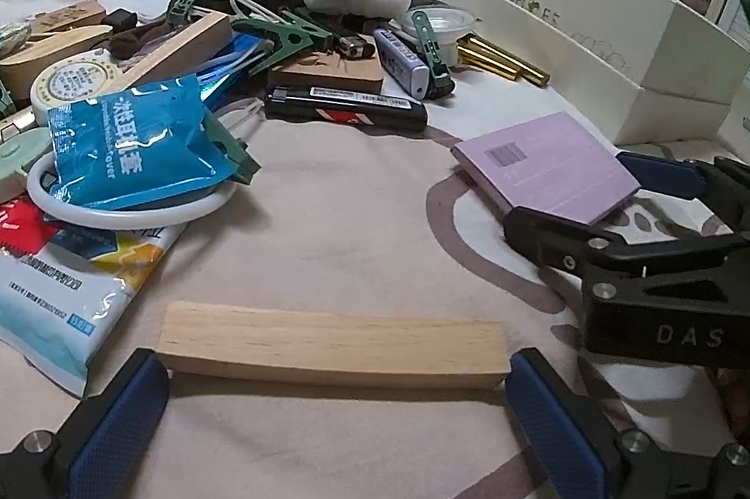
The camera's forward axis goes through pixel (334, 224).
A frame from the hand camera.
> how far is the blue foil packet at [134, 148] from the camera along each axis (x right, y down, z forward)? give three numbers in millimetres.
-67, -29, 127
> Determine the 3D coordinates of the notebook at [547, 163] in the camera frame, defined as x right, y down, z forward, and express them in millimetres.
103, -35, 181
